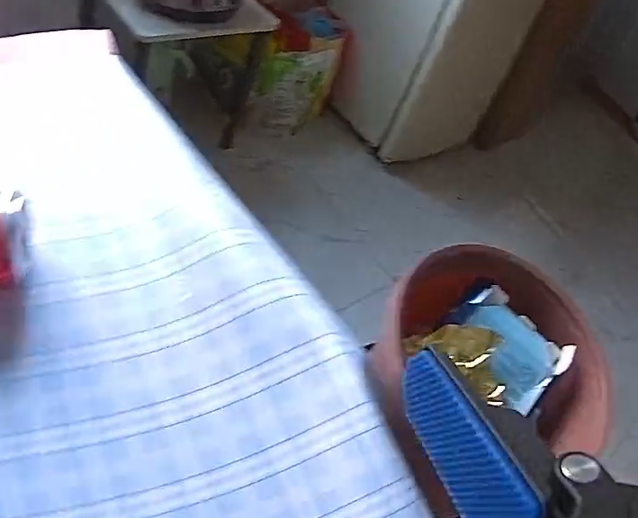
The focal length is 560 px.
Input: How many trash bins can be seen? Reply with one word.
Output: One
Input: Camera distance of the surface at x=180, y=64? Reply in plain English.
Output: 54.9 inches, roughly.
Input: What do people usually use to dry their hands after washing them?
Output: A towel
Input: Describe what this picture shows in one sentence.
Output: A gripper with a blue ribbed pad is over a reddish bin holding discarded wrappers, next to a table with a checked cloth in a room with a tiled floor.
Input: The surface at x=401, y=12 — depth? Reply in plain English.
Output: Close to 57.9 inches.
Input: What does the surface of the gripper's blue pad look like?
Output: It is covered in fine raised ridges.
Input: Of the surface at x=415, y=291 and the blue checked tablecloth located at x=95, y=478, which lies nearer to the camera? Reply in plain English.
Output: The blue checked tablecloth located at x=95, y=478 is nearer.
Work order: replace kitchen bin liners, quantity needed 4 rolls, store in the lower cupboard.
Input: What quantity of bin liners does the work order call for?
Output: 4 rolls
